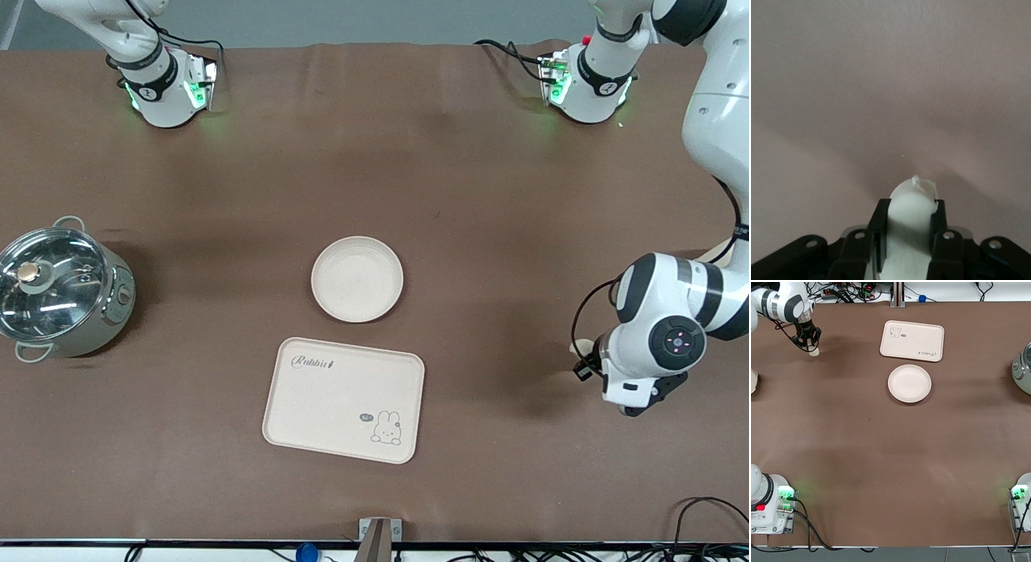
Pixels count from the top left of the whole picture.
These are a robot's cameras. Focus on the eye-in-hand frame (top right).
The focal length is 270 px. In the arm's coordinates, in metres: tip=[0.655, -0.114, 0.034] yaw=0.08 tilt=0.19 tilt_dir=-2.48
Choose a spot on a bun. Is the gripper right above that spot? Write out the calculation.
Bun: at (909, 229)
Where the gripper would land: (910, 225)
Offset right in the picture ~ 0.006 m
Offset up in the picture ~ 0.015 m
Picture right, in the arm's axes = (cos(yaw), sin(yaw)) = (cos(0.08), sin(0.08)) = (0.997, 0.080)
Picture up, in the arm's axes = (-sin(yaw), cos(yaw)) = (-0.080, 0.997)
Move = offset right * picture right + offset up * picture up = 0.006 * (0.997, 0.080) + 0.015 * (-0.080, 0.997) = (0.005, 0.015) m
Target = tip + move = (0.655, -0.114) + (0.005, 0.015) = (0.660, -0.099) m
Distance to move = sqrt(0.005**2 + 0.015**2) = 0.016 m
Lined up (within 0.02 m)? 0.016 < 0.02, so yes
